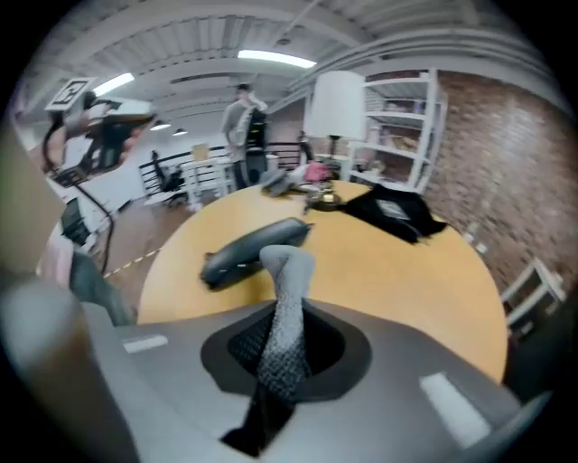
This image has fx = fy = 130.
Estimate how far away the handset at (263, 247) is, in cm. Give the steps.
Real size ≈ 19.8 cm
Edge pixels: (200, 278), (311, 224)
Size in pixels = √((311 − 200)² + (278 − 224)²) = 123 px
Distance from the camera = focal length × real size ÷ size in pixels = 130 × 19.8 ÷ 123 = 20.9 cm
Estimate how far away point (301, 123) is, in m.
3.43
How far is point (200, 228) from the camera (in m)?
0.33
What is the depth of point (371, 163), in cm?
205.4
